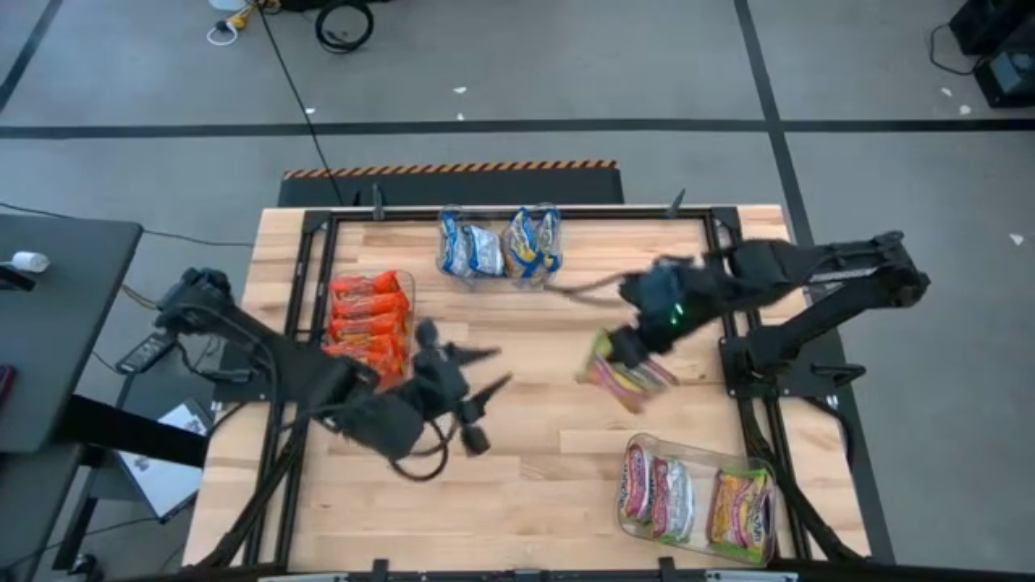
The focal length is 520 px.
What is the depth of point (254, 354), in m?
0.598
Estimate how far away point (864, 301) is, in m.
0.728
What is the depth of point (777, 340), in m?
0.885
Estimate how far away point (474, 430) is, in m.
0.614
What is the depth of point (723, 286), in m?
0.602
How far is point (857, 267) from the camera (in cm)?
61.4
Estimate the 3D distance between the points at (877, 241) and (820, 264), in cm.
9.4
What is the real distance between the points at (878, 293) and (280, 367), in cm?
78.1
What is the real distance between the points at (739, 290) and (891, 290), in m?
0.228
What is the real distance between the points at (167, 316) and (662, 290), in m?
0.628
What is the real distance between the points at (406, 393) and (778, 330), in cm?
64.4
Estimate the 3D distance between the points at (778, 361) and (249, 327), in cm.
83.5
